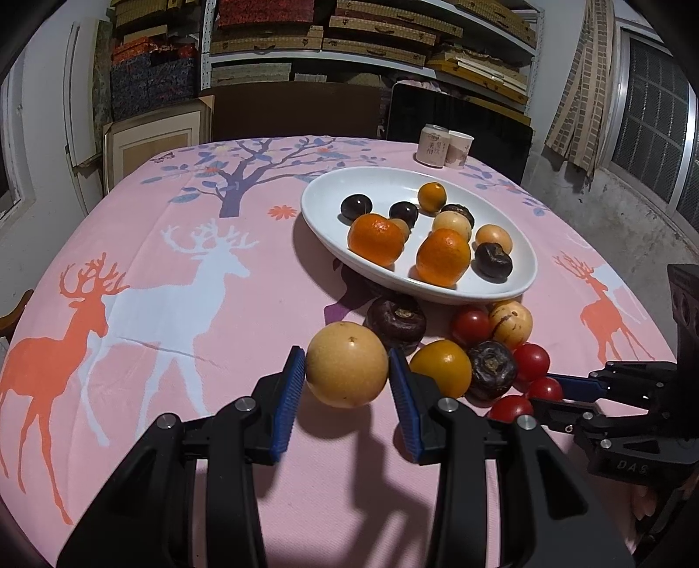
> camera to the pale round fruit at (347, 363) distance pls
~10.6 cm
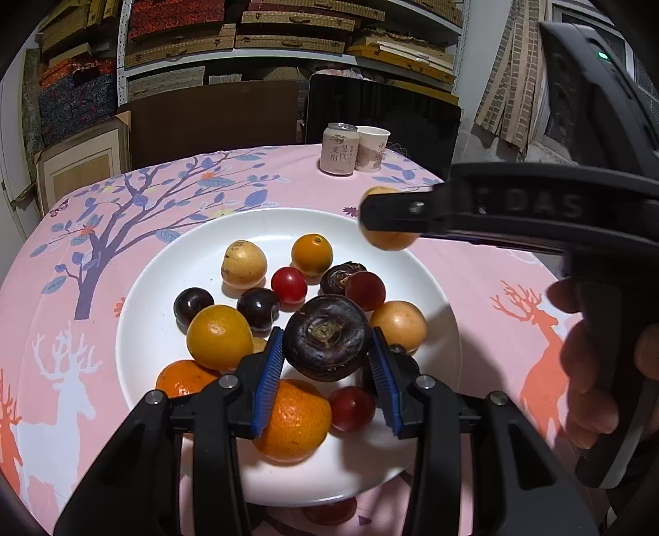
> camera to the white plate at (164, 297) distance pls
~18.0 cm
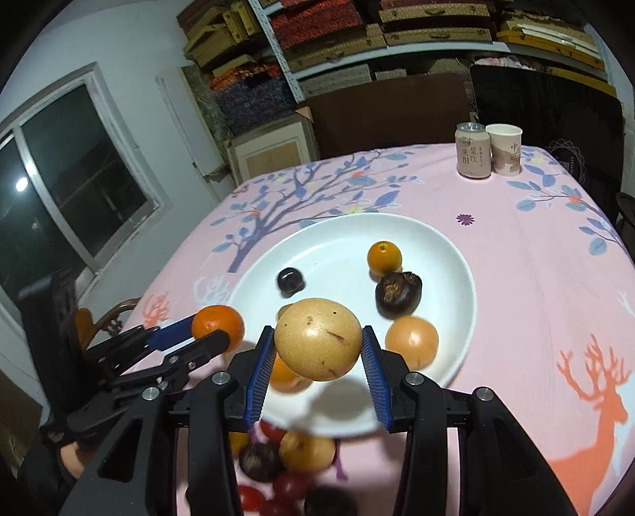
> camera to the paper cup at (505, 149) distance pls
~28.5 cm
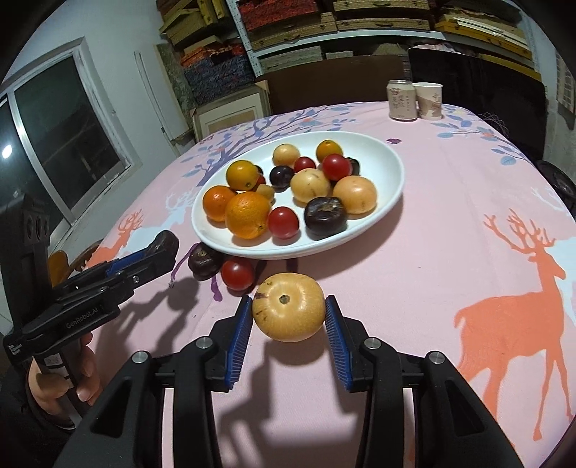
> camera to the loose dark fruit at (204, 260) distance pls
~21.3 cm
